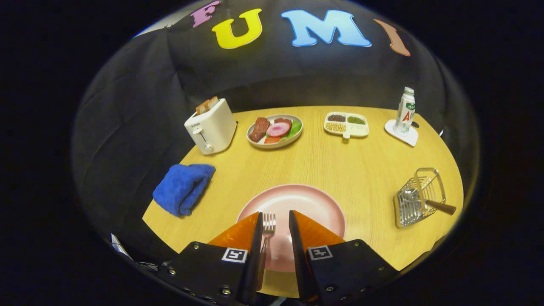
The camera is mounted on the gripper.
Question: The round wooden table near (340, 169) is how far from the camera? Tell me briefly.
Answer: Around 307 mm.

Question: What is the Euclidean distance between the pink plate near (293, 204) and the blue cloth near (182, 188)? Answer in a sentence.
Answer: They're about 262 mm apart.

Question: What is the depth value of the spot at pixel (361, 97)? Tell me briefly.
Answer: Roughly 512 mm.

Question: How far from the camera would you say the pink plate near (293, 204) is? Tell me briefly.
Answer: Roughly 254 mm from the viewpoint.

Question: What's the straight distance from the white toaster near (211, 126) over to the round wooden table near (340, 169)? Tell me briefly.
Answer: About 390 mm.

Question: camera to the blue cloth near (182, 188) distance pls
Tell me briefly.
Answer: Somewhere near 279 mm.

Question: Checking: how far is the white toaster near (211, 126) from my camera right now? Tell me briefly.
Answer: Approximately 390 mm.

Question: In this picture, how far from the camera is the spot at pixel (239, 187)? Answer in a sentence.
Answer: Its depth is about 329 mm.

